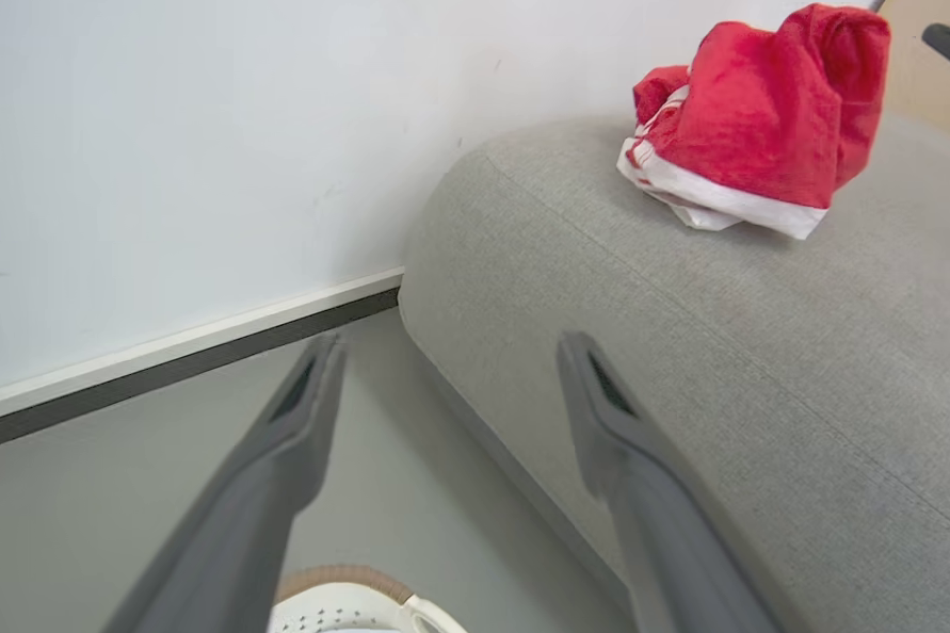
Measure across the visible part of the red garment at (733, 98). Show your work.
True size ≈ 17.5 cm
Endpoints: (643, 79), (876, 128)
Apparent size = √((876 - 643)² + (128 - 79)²) = 238 px
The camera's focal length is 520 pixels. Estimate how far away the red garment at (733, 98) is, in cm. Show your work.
Depth = focal length × true size / apparent size = 520 × 17.5 / 238 = 38.2 cm
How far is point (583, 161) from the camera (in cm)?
46.3
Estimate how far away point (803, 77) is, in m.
0.357
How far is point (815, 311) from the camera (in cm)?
35.7
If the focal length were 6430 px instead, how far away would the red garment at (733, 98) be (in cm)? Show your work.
Depth = focal length × true size / apparent size = 6430 × 17.5 / 238 = 472.8 cm
